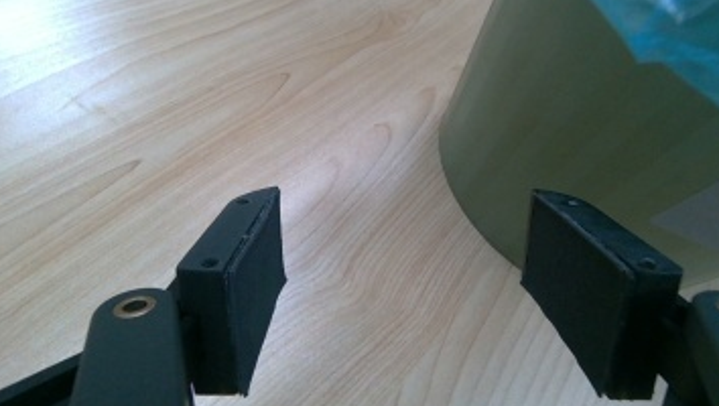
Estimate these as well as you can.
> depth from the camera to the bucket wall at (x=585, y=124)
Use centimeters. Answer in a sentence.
In this image, the depth of the bucket wall at (x=585, y=124) is roughly 15.3 cm.
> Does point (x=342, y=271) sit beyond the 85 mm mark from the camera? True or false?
true
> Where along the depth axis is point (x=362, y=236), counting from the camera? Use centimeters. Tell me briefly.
The camera is separated from point (x=362, y=236) by 21.2 cm.
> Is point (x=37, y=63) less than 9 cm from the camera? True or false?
false
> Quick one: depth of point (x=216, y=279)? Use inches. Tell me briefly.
Point (x=216, y=279) has a depth from the camera of 2.8 in.
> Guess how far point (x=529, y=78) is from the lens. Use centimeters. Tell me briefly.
Point (x=529, y=78) has a depth from the camera of 16.6 cm.
